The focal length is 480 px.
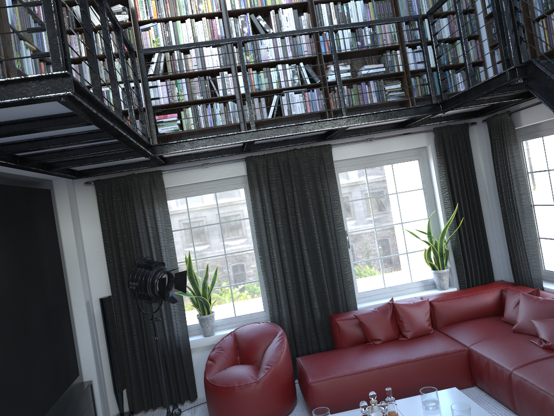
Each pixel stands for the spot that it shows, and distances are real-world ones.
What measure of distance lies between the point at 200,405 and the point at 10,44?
143 inches

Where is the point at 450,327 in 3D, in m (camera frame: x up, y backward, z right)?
(-1.37, -4.73, 1.71)

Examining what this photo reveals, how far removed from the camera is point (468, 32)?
17.0ft

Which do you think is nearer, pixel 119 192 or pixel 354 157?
pixel 119 192

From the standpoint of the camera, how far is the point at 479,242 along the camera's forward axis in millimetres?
5267

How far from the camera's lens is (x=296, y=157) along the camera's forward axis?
508cm

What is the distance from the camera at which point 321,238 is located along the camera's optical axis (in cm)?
507

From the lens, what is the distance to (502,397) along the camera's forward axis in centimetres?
372

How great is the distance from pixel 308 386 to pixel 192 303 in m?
1.59

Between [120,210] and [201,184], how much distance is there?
0.88 meters

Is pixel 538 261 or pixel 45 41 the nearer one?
pixel 45 41

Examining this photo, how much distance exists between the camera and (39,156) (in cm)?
348

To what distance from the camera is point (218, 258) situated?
5.18 metres

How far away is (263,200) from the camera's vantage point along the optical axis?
16.4ft

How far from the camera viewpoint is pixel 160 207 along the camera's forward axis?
4.87 m

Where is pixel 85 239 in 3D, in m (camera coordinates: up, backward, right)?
(-0.51, -4.90, -1.95)

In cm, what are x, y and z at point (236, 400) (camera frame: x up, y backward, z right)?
(-179, -405, -34)

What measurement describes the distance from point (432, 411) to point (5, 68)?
3.60m

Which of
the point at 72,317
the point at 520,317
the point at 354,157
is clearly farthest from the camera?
the point at 354,157

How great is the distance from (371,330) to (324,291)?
2.11ft

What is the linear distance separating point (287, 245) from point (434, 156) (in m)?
1.93

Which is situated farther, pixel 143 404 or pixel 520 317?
pixel 143 404

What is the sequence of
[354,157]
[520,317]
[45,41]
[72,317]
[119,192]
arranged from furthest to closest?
[354,157] → [119,192] → [72,317] → [520,317] → [45,41]
